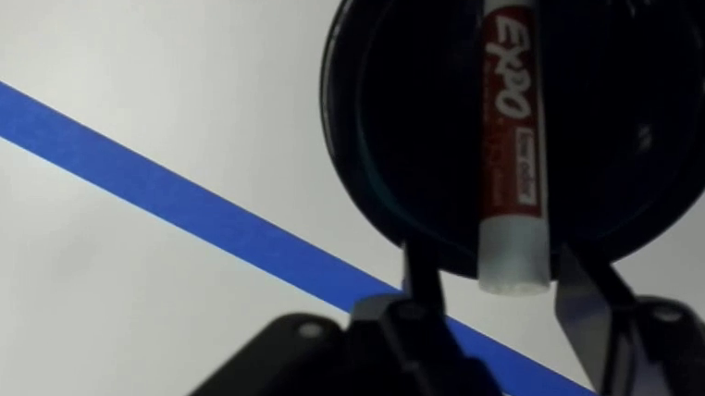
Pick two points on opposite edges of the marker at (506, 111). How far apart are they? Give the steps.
Physical size ≈ 1.5 cm
Endpoints: (483, 111), (543, 111)
Size in the image = 543 - 483 = 60 px
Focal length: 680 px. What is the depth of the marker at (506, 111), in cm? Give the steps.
Distance = focal length × physical size / size in the image = 680 × 1.5 / 60 = 17.0 cm
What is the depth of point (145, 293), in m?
0.31
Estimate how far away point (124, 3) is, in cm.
24.7
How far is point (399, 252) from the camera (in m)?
0.29
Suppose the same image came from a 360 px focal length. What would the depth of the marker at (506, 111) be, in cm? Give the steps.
Distance = focal length × physical size / size in the image = 360 × 1.5 / 60 = 9.0 cm
